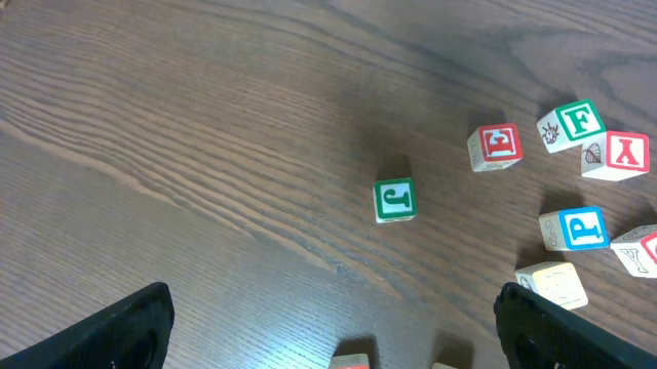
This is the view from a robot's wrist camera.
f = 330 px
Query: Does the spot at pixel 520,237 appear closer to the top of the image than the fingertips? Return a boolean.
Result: True.
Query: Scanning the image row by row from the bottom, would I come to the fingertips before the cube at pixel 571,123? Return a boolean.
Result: True.
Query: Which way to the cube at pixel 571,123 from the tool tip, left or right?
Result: Hmm, right.
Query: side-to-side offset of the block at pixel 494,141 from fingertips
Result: Looks like 12.9 centimetres right.
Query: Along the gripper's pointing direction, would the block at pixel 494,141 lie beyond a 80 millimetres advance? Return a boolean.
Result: true
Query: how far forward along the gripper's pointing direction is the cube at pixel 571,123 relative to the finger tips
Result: 18.4 centimetres more.
